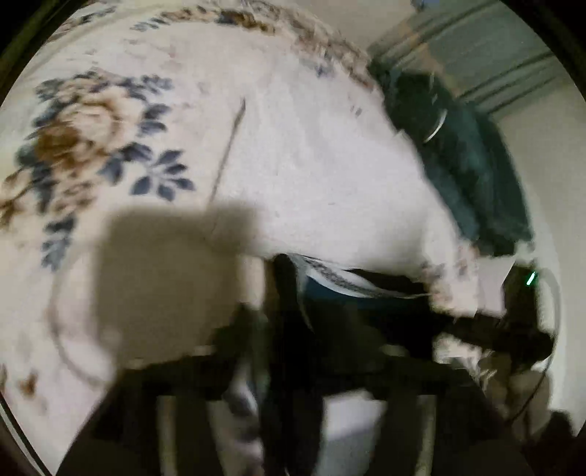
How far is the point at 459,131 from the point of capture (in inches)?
16.95

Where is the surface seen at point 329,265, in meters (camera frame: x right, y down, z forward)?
(0.032, 0.013, 0.199)

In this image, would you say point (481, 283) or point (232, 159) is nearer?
point (232, 159)

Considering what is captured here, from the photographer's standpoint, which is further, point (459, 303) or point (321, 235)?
point (459, 303)

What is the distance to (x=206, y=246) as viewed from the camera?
14.9cm

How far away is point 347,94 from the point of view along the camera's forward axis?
14.43 inches

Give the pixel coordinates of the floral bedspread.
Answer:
[110,147]

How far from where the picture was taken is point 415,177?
0.26 m

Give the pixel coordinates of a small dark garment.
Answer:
(366, 311)

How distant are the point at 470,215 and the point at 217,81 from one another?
75.3cm

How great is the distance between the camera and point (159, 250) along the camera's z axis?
0.418 ft

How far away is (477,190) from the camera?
49.5 cm

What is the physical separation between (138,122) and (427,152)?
1.947 feet

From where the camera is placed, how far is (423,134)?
0.43 meters

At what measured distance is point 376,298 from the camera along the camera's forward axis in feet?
0.72

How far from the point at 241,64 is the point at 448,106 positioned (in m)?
0.56

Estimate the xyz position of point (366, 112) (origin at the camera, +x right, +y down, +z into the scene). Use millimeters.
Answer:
(152, -290, 387)

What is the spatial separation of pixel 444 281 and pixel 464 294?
0.665 ft

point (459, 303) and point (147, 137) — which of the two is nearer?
point (147, 137)
